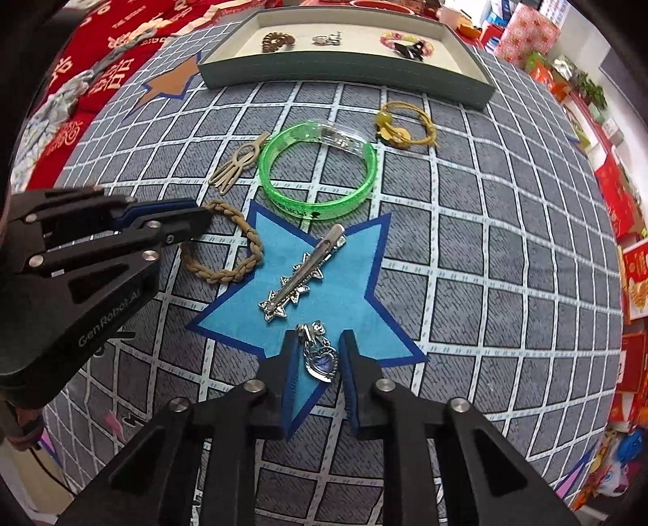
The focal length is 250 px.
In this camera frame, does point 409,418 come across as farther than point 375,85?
No

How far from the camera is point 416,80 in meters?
0.153

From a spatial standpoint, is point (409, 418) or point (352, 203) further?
point (352, 203)

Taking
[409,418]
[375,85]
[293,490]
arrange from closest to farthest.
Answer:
[409,418], [293,490], [375,85]

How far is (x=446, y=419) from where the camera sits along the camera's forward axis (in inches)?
2.39

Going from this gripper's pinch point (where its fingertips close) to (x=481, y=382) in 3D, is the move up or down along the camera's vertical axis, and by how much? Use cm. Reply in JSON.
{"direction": "down", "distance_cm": 2.4}

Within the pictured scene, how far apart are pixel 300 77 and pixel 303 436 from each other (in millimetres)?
267

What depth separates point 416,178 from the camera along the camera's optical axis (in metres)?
0.142

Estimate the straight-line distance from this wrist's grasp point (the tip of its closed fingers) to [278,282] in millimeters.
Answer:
40

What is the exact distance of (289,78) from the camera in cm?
17.1

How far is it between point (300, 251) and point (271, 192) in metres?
0.038

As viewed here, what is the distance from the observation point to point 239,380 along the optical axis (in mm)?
118

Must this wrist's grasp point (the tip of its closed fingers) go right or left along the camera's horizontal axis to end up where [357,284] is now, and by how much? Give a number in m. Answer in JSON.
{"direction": "right", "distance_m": 0.020}

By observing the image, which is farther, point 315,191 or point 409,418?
point 315,191

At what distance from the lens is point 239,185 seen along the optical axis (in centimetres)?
14.6

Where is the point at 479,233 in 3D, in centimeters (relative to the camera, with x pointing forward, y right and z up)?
(13.1, 10.2, 2.7)

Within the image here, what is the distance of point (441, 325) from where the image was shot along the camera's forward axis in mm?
120

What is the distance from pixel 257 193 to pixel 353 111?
99 millimetres

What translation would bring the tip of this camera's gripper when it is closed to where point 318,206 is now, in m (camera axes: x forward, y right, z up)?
(0.001, 0.000, 0.074)

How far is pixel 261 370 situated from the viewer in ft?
0.286

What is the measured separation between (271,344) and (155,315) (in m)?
0.076

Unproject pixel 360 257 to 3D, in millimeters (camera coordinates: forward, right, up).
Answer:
(131, 23, 10)

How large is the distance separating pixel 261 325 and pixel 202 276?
44 mm

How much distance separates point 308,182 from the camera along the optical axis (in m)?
0.144

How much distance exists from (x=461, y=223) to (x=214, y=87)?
9.82 inches

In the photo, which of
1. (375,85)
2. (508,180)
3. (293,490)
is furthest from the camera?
(375,85)

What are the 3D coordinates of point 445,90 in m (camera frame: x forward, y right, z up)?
(0.154, 0.115, 0.167)
